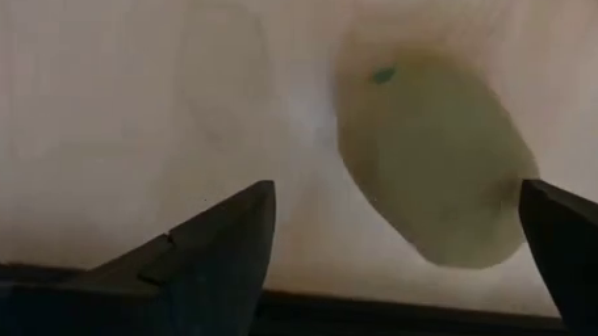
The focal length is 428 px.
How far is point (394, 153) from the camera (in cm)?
11.6
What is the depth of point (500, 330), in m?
0.186
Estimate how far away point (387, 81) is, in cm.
13.3
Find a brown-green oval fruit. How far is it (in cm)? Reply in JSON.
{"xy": [439, 154], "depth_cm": 11.3}
